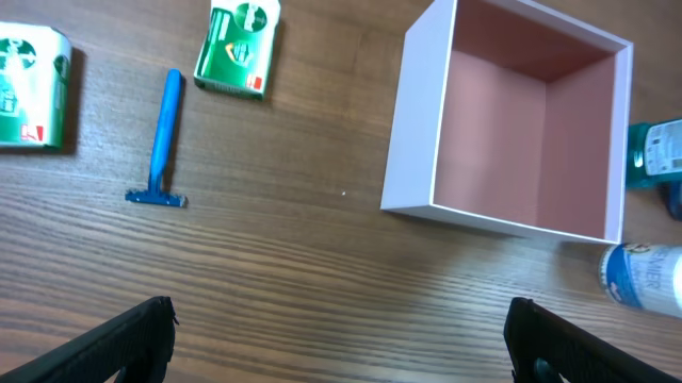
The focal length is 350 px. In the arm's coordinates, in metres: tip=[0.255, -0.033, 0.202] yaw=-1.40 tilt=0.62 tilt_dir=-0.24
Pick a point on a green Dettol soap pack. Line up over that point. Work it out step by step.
Green Dettol soap pack: pixel (232, 64)
Where the gripper would land: (272, 254)
Offset right in the image ≈ -0.039 m
Offset up in the image ≈ 0.157 m
Image right, in the arm's axes = (cos(yaw), sin(yaw)) = (cos(-1.40), sin(-1.40)) = (0.170, -0.985)
Image up, in the arm's axes = (-sin(yaw), cos(yaw)) = (0.985, 0.170)
Move = offset right * image right + offset up * image up = -0.039 * (0.170, -0.985) + 0.157 * (0.985, 0.170) = (0.148, 0.065) m
Target = tip + move = (0.255, -0.033) + (0.148, 0.065) = (0.403, 0.032) m
Distance to move = sqrt(0.148^2 + 0.065^2) = 0.162 m
Lined up to begin with (within 0.02 m)? 0.162 >= 0.02, so no
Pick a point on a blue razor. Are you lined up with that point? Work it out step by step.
Blue razor: pixel (150, 196)
Where the gripper would land: (272, 254)
Offset right in the image ≈ -0.097 m
Offset up in the image ≈ 0.048 m
Image right, in the arm's axes = (cos(yaw), sin(yaw)) = (cos(-1.40), sin(-1.40)) = (0.170, -0.985)
Image up, in the arm's axes = (-sin(yaw), cos(yaw)) = (0.985, 0.170)
Move = offset right * image right + offset up * image up = -0.097 * (0.170, -0.985) + 0.048 * (0.985, 0.170) = (0.031, 0.104) m
Target = tip + move = (0.255, -0.033) + (0.031, 0.104) = (0.286, 0.071) m
Distance to move = sqrt(0.031^2 + 0.104^2) = 0.109 m
Lined up (within 0.02 m)? 0.109 >= 0.02, so no
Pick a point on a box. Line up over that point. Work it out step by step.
Box: pixel (505, 165)
Where the gripper would land: (272, 254)
Offset right in the image ≈ 0.251 m
Offset up in the image ≈ 0.094 m
Image right, in the arm's axes = (cos(yaw), sin(yaw)) = (cos(-1.40), sin(-1.40)) = (0.170, -0.985)
Image up, in the arm's axes = (-sin(yaw), cos(yaw)) = (0.985, 0.170)
Move = offset right * image right + offset up * image up = 0.251 * (0.170, -0.985) + 0.094 * (0.985, 0.170) = (0.135, -0.231) m
Target = tip + move = (0.255, -0.033) + (0.135, -0.231) = (0.390, -0.264) m
Distance to move = sqrt(0.135^2 + (-0.231)^2) = 0.268 m
Lined up to begin with (within 0.02 m)? 0.268 >= 0.02, so no
